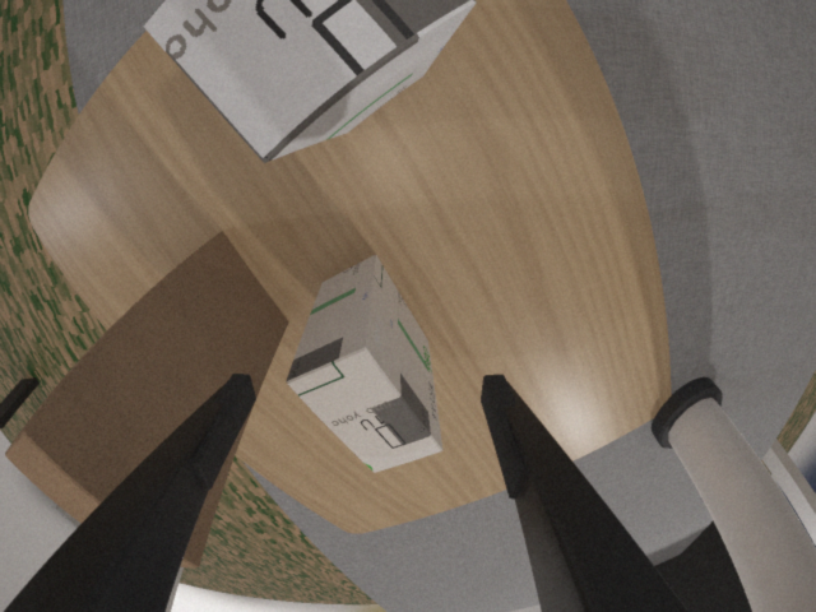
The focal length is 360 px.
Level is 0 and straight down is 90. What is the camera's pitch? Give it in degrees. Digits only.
60
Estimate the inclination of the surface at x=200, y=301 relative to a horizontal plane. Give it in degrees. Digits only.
90
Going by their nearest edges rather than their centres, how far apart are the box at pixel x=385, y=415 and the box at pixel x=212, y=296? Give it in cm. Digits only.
4
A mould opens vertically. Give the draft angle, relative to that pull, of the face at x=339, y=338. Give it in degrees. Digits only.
0
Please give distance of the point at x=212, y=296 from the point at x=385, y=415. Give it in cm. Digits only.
11
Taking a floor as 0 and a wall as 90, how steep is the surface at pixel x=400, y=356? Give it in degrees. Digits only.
90
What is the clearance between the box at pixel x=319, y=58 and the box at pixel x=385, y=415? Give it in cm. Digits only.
7
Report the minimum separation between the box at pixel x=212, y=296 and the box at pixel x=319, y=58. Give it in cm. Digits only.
10
